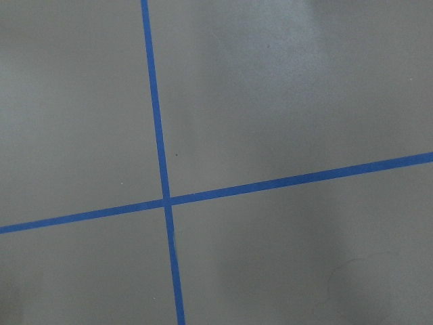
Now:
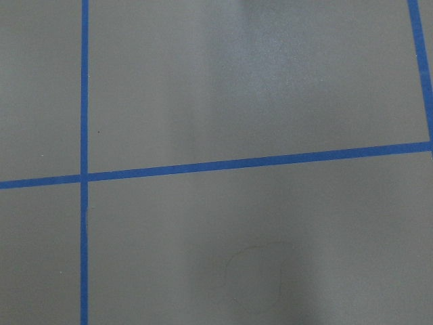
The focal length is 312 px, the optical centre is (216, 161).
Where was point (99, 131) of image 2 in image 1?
[176, 154]
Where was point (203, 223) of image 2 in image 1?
[298, 239]
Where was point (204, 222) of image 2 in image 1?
[298, 238]
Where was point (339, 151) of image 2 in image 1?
out of view
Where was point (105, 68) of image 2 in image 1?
[176, 91]
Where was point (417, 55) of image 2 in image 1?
out of view
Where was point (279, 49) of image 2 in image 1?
[358, 53]
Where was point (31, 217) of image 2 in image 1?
[118, 245]
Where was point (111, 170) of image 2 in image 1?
[194, 193]
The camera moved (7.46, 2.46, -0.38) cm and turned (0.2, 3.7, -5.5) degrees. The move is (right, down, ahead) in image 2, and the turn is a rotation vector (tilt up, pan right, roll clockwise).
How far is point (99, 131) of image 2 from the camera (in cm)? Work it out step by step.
In image 1: (176, 154)
Lens distortion: small
Without the rotation = (176, 154) rotated by (-0.2, -3.7, 5.5) degrees = (156, 150)
Disparity in x = 156 - 99 = 57 px
Pixels from centre = 156 - 216 = -60 px
Depth = (focal length * move right - pixels from centre * move ahead) / disparity = (312 * 7.46 - (-60) * (-0.38)) / 57 = (2327.52 - 22.8) / 57 = 2304.72 / 57 = 40.4 cm
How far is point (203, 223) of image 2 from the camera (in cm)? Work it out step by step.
In image 1: (298, 239)
Lens distortion: small
Without the rotation = (298, 239) rotated by (-0.2, -3.7, 5.5) degrees = (269, 246)
Disparity in x = 269 - 203 = 66 px
Pixels from centre = 269 - 216 = 53 px
Depth = (focal length * move right - pixels from centre * move ahead) / disparity = (312 * 7.46 - 53 * (-0.38)) / 66 = (2327.52 - (-20.14)) / 66 = 2347.66 / 66 = 35.6 cm
